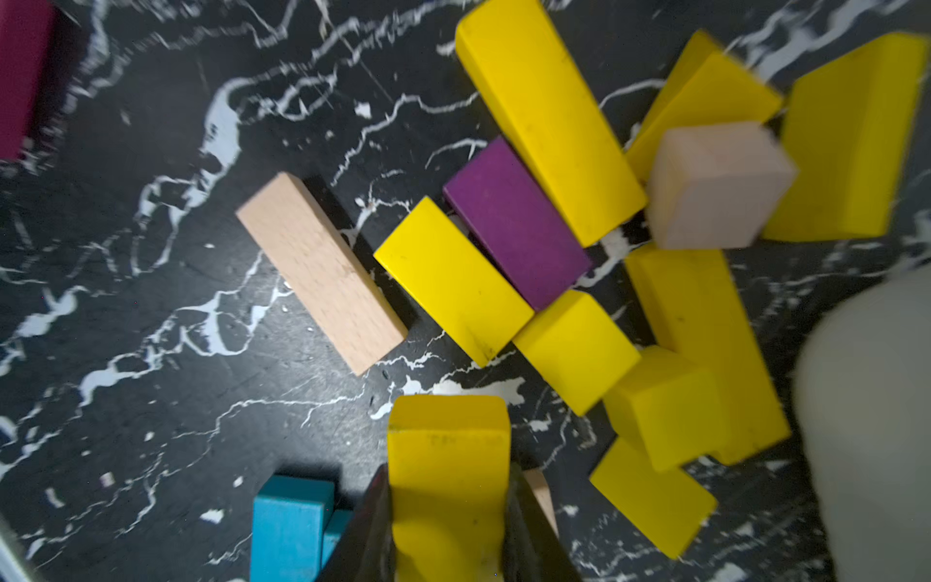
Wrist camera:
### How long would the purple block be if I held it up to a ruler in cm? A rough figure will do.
6cm.

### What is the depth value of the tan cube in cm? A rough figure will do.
10cm.

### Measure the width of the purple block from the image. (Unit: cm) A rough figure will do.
3cm.

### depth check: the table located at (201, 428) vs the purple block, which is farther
The table.

